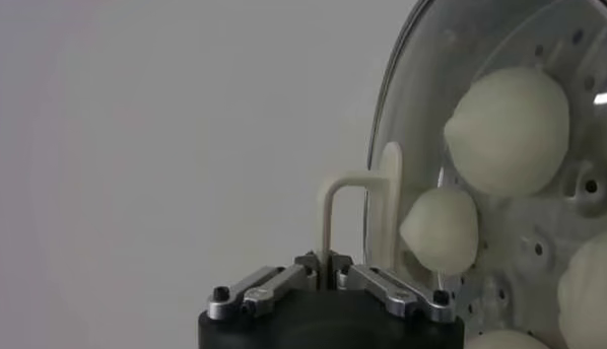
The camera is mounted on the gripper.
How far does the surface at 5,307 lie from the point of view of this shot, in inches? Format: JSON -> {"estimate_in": 19.7}
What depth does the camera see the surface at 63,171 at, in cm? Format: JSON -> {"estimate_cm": 50.0}
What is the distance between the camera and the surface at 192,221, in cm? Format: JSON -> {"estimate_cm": 51.3}
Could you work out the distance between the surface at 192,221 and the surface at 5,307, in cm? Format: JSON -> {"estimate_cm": 30.2}
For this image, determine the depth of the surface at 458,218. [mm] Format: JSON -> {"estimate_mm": 253}
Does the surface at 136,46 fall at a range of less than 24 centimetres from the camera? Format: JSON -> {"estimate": false}
